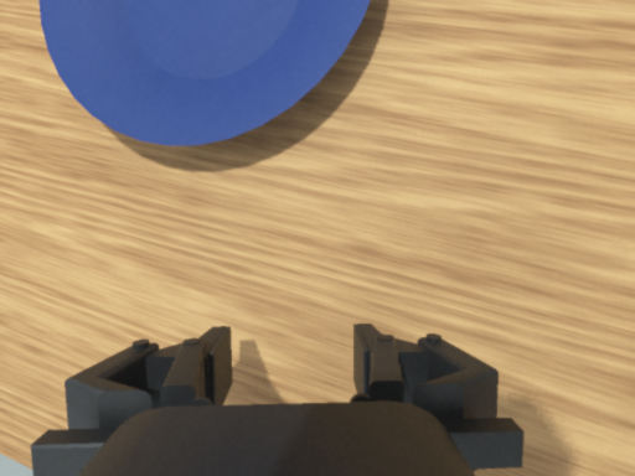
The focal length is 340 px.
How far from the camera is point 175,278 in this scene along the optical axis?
0.503 ft

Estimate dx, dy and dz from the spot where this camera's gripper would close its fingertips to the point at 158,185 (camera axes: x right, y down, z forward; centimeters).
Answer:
(-6.3, -6.6, 3.0)

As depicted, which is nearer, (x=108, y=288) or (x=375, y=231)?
(x=375, y=231)

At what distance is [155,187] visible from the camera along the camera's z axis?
0.157 m

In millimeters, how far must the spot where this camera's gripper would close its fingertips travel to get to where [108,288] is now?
96

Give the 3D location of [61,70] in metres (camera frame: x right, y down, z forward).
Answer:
(-0.110, -0.072, 0.148)

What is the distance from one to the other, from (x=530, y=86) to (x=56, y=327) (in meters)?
0.229

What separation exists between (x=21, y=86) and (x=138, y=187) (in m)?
0.087

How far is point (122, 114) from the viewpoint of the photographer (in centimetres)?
14.3

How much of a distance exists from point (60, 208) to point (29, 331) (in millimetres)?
62

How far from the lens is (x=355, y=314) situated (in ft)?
0.448

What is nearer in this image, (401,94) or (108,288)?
(401,94)

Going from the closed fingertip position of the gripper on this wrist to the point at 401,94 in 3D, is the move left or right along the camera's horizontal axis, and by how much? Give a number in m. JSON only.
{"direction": "right", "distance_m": 0.042}

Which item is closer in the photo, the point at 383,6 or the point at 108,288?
the point at 383,6

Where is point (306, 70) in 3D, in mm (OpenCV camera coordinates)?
(-4, -62, 127)

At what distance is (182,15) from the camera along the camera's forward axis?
15.2 cm

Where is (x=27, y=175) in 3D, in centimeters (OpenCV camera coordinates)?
(-14.4, -3.1, 17.2)

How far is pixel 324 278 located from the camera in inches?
5.49

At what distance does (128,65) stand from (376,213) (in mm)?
127

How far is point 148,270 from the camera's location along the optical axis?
15.6 centimetres

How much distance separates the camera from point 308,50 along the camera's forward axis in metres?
0.130

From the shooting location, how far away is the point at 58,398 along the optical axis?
0.164m

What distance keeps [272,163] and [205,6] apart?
7.5 centimetres

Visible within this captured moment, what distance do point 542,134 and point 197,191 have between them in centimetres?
13.8
